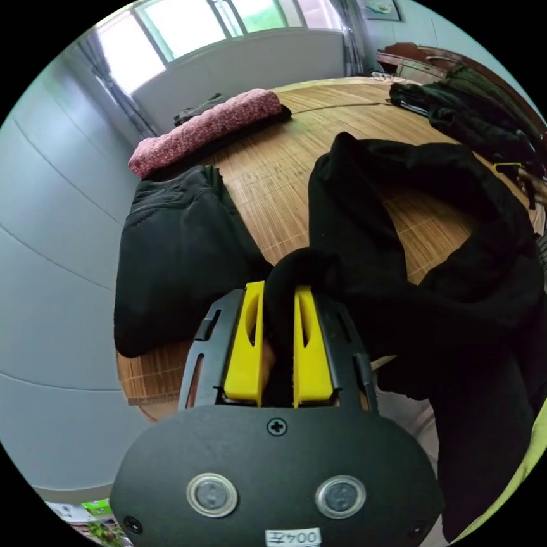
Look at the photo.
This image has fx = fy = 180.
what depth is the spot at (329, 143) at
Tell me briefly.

Roughly 411 millimeters from the viewpoint.

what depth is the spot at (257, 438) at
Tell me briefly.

Roughly 39 millimeters from the viewpoint.

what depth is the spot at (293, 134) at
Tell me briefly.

Roughly 474 millimeters from the viewpoint.

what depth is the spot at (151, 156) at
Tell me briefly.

Roughly 467 millimeters from the viewpoint.

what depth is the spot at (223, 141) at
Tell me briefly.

Roughly 530 millimeters from the viewpoint.

